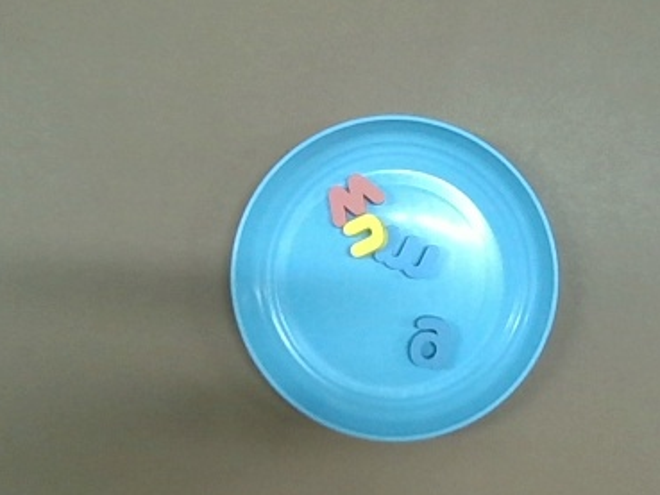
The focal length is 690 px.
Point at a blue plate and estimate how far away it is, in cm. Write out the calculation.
Position in the image: (399, 340)
Edges: (231, 278), (557, 278)
Size in the image = 557 - 231 = 326 px
Real size ≈ 19.9 cm
Depth = focal length · real size / size in the image = 690 · 19.9 / 326 = 42.1 cm
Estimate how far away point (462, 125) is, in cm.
43.0
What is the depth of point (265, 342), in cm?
43.4
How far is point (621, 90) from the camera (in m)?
0.43
